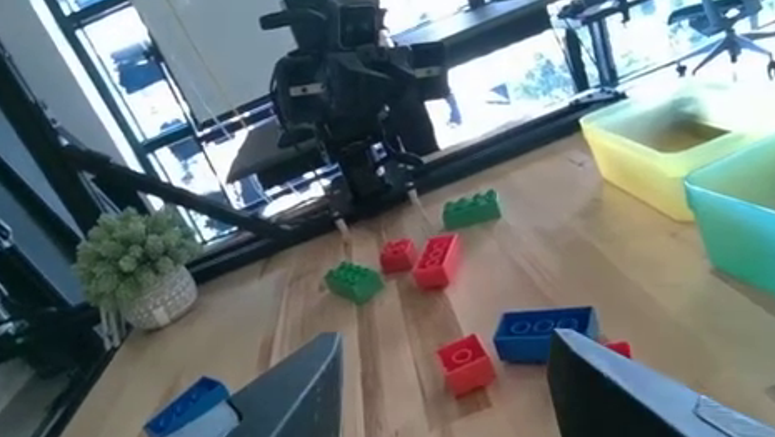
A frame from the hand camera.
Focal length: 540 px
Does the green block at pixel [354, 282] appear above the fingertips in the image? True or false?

True.

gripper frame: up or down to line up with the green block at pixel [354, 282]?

You'd move down.

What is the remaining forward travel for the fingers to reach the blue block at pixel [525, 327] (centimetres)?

24.3 cm.

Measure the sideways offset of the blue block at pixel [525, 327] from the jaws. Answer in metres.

It's 0.076 m to the right.

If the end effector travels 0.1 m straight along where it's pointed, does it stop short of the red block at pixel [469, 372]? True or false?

True.

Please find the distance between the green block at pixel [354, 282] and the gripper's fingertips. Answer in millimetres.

439 mm in a straight line.

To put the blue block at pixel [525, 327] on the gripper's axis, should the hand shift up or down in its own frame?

Shift down.

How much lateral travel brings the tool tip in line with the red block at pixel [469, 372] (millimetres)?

Looks like 35 mm to the right.

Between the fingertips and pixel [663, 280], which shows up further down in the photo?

The fingertips are further down in the photo.

